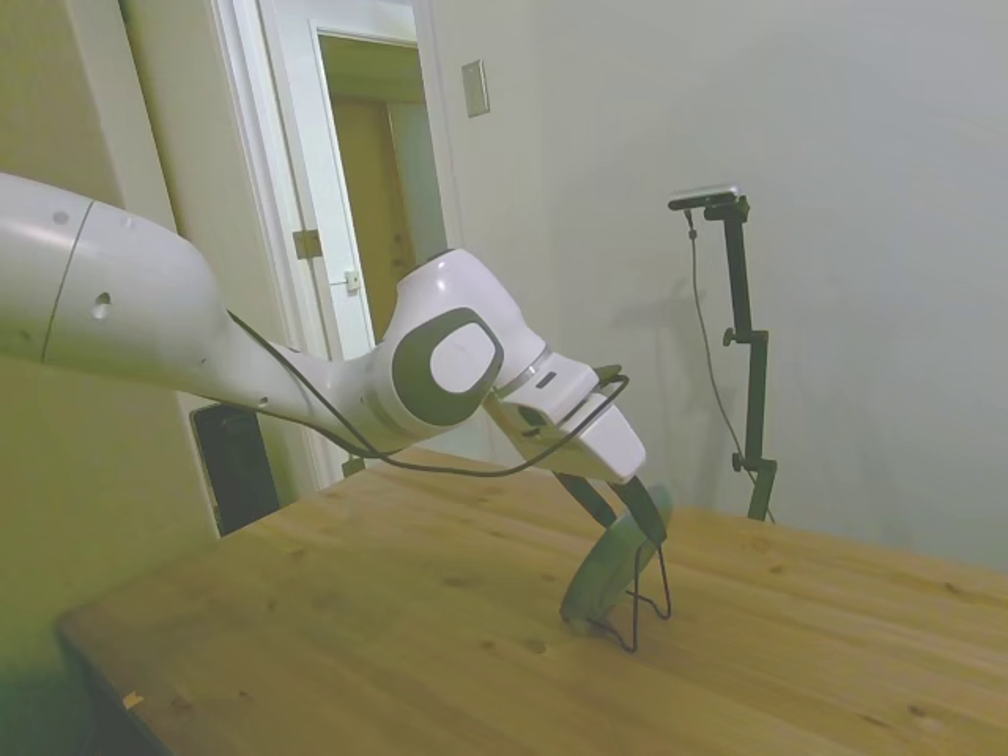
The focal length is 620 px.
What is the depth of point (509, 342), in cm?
56.2
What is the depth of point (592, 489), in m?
0.68
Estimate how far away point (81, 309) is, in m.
0.36
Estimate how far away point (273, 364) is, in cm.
53.2
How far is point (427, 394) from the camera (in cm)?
48.6
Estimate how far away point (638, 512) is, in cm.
59.1
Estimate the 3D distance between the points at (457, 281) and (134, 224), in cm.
24.7
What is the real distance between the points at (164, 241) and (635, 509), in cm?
44.6
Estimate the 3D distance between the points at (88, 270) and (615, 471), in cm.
40.4
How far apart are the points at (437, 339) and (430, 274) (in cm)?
7.6
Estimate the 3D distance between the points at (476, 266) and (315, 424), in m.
0.20
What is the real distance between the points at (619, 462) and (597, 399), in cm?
5.7
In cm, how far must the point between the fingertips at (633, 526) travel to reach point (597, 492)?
5.5
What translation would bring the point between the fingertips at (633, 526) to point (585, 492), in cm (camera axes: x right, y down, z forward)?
-4.8, -3.2, 2.5
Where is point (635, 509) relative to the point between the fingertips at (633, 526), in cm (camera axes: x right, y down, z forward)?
-1.2, -3.2, -6.3
